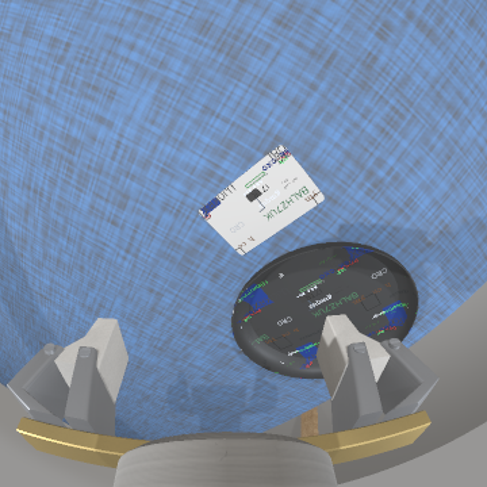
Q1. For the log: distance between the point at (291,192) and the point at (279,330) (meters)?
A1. 0.148 meters

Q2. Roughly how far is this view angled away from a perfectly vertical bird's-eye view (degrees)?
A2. 33 deg

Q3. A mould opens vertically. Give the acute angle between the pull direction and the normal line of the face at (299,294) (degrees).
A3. 0 deg

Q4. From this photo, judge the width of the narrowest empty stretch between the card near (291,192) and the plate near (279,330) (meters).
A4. 0.018 meters

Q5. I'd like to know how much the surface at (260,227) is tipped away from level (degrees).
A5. 0 deg

